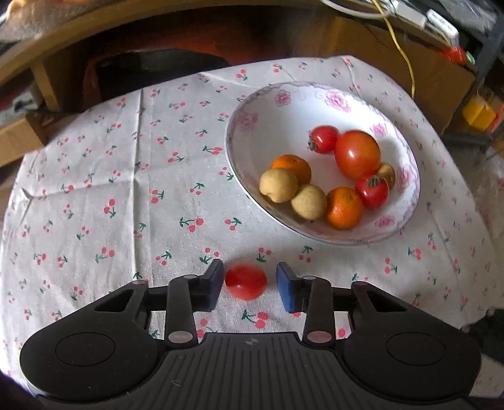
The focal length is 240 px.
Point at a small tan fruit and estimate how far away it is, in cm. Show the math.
Position in the image: (277, 183)
Edges: (259, 185), (297, 185)
Apparent size = 297 − 259 = 38 px
Physical size ≈ 2.7 cm
Distance = focal length × physical size ÷ apparent size = 240 × 2.7 ÷ 38 = 17.1 cm
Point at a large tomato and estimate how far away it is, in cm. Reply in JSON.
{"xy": [356, 150], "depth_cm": 17.6}
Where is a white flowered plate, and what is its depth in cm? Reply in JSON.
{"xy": [272, 123], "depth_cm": 22.3}
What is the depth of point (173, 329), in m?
0.064
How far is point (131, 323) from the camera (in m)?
0.062
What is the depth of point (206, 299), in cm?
10.3
